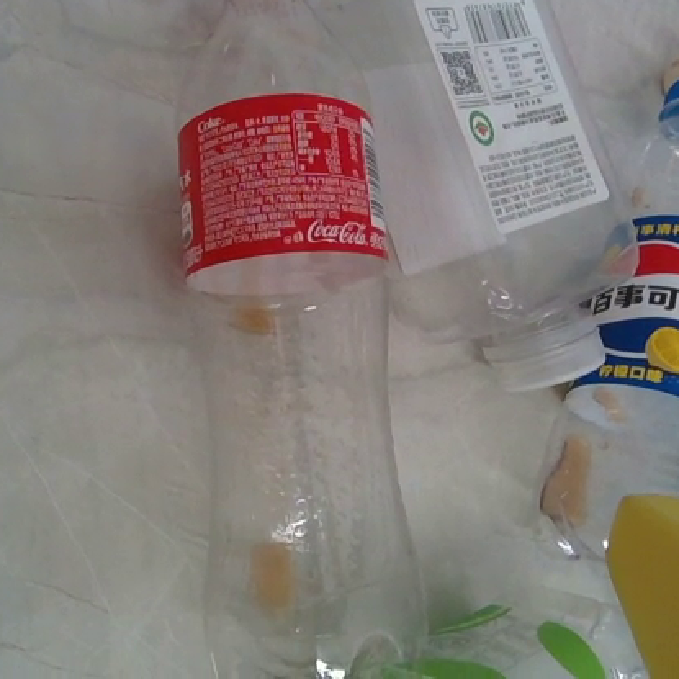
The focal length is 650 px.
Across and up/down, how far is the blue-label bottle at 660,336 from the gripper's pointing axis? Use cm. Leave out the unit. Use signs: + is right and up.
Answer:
(13.9, -4.7)
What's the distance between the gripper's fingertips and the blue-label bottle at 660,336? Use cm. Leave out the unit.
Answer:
20.0
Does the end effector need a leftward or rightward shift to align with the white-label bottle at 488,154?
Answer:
right
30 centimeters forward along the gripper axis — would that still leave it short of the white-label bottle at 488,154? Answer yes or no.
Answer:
No
